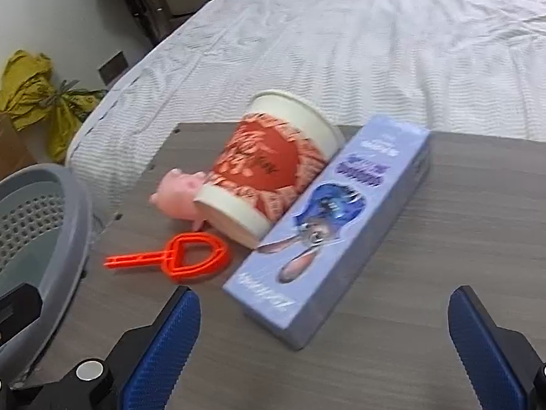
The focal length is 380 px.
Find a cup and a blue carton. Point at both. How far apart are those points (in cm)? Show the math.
Cup: pixel (282, 144), depth ≈ 21.6 cm
Blue carton: pixel (289, 284), depth ≈ 18.6 cm
Difference in the image plane ≈ 7.4 cm
Depth difference = 21.6 - 18.6 = 3.0 cm
Straight-line distance = sqrt(difference in the image plane^2 + depth difference^2) = sqrt(7.4^2 + 3.0^2) = 8.0 cm
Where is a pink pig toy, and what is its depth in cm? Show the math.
Position in the image: (178, 188)
Opposite edges: (172, 218), (194, 173)
Span in pixels = sqrt((194 - 172)^2 + (218 - 173)^2) = 50 px
Physical span ≈ 3.4 cm
Depth = focal length * physical span / span in pixels = 380 * 3.4 / 50 = 25.8 cm
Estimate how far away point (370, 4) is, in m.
0.684
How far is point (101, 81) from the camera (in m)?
1.443
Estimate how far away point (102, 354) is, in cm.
21.0
